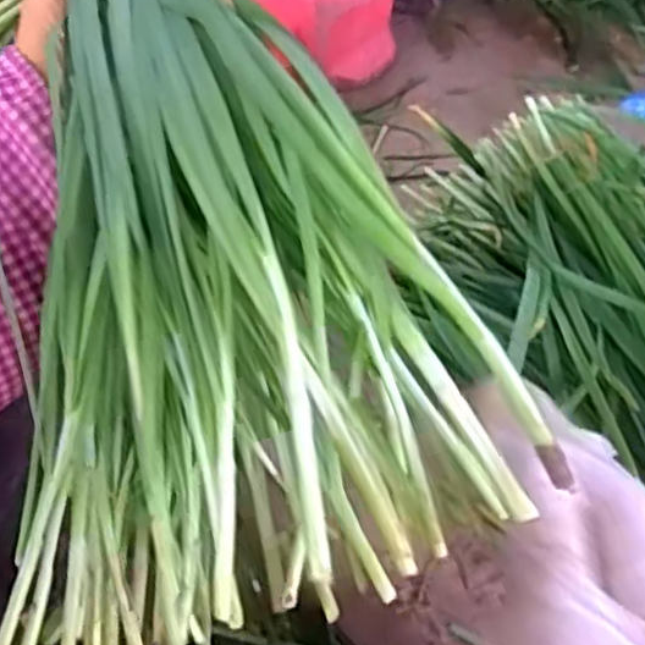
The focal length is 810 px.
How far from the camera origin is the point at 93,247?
0.275m

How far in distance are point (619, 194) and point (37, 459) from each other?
387mm

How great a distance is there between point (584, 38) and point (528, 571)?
3.179 feet

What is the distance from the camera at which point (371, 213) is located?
0.762 ft

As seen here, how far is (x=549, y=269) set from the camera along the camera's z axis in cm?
50.2

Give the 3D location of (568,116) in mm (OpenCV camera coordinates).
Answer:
(152, -129, 516)

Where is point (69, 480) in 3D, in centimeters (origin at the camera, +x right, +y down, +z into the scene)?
(-8.2, 5.0, 25.8)

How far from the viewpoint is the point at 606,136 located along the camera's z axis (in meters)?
0.506

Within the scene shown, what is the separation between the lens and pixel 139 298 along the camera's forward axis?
0.250m

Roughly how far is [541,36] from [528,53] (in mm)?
37

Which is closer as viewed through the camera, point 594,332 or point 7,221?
point 7,221

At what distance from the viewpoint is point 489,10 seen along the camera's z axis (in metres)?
1.090

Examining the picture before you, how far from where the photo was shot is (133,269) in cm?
24.8

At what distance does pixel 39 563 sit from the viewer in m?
0.252

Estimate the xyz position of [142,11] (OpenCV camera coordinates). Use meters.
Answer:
(-0.069, -0.119, 0.293)

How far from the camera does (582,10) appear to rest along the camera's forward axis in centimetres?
110.5

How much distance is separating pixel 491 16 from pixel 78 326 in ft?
3.173

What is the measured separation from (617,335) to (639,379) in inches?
1.07
